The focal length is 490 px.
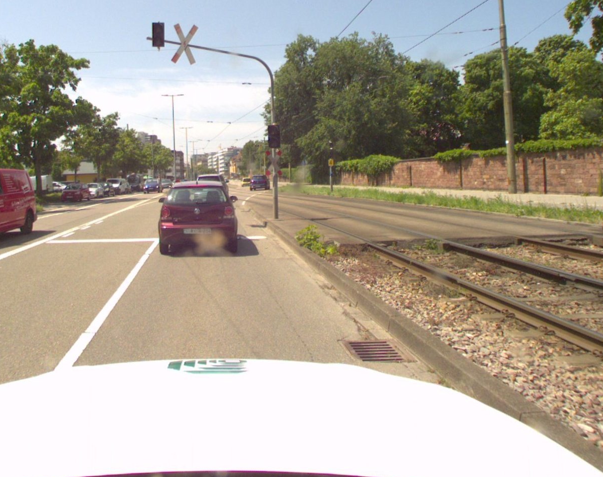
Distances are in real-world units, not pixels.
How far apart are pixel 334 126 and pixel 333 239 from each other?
145 feet

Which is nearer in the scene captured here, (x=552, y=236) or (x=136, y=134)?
(x=552, y=236)

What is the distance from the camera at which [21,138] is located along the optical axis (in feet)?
102

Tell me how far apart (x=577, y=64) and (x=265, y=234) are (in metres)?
79.0

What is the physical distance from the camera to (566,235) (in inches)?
448

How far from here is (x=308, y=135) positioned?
5488 centimetres

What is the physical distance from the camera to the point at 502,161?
26.2 metres

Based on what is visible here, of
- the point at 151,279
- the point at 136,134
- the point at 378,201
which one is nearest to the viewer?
the point at 151,279

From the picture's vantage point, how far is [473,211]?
17015mm

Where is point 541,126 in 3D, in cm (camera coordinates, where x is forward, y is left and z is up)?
(8632, -3716, 1829)

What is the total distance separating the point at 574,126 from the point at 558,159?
192 feet

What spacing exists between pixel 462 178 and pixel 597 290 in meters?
23.9

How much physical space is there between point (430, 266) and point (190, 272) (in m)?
3.91

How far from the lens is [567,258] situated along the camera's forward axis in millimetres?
9589

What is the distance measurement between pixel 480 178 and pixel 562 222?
608 inches

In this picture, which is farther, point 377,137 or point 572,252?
point 377,137

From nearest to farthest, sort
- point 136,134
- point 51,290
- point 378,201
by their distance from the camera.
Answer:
1. point 51,290
2. point 378,201
3. point 136,134

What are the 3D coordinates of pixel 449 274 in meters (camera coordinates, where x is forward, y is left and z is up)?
(7.27, -1.89, -0.43)

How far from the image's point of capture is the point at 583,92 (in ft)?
256

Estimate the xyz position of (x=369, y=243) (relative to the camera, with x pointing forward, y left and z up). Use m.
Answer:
(10.32, -1.23, -0.07)

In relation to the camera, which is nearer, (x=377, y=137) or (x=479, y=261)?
(x=479, y=261)

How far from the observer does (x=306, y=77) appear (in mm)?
60861

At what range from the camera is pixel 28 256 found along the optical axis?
908cm
